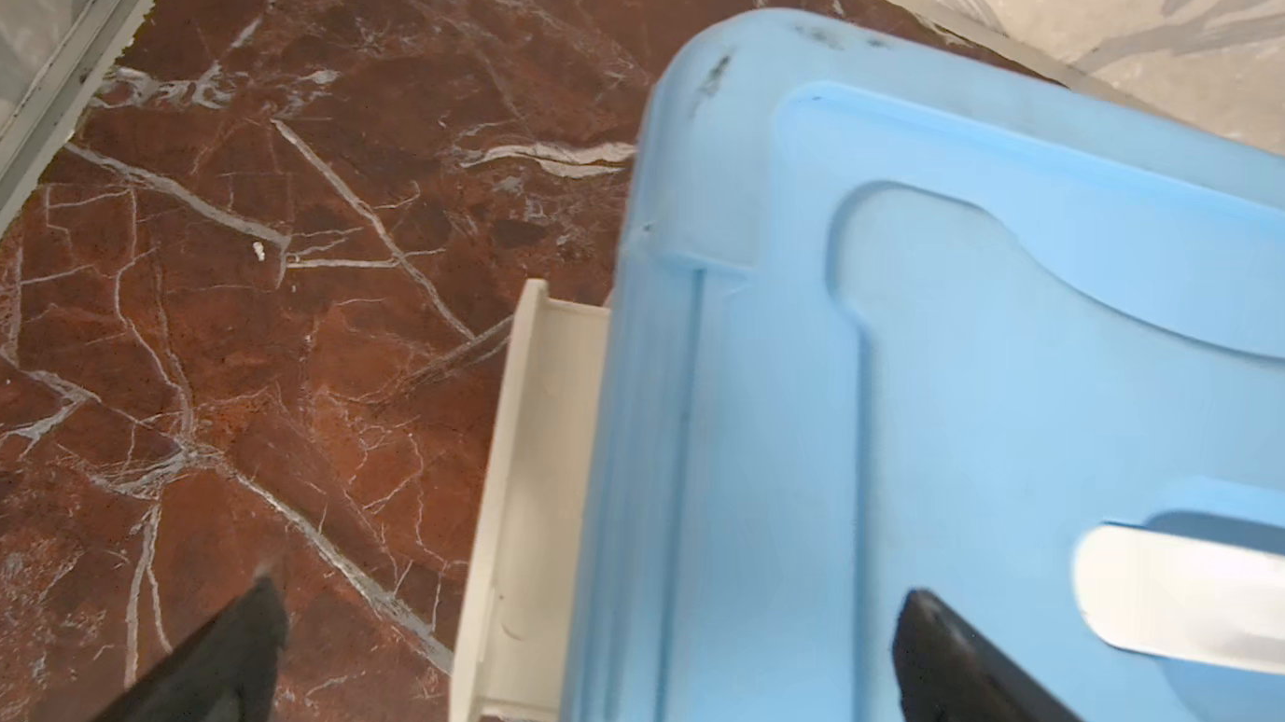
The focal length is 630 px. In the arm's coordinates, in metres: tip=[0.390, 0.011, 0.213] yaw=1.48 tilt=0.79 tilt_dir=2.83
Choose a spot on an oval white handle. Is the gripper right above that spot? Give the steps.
Oval white handle: pixel (1263, 623)
Where the gripper would land: (549, 604)
Error right in the image ≈ 0.169 m
Error up in the image ≈ -0.011 m
Image right, in the arm's axes = (cos(yaw), sin(yaw)) = (cos(1.48), sin(1.48)) = (0.091, 0.996)
Image up, in the arm's axes = (-sin(yaw), cos(yaw)) = (-0.996, 0.091)
Move = error right × image right + error up × image up = 0.169 × (0.091, 0.996) + (-0.011) × (-0.996, 0.091) = (0.026, 0.167) m
New position = tip + move = (0.390, 0.011) + (0.026, 0.167) = (0.416, 0.178) m
Distance to move = √(0.026² + 0.167²) = 0.169 m
Lined up (within 0.02 m)? 0.169 ≥ 0.02, so no
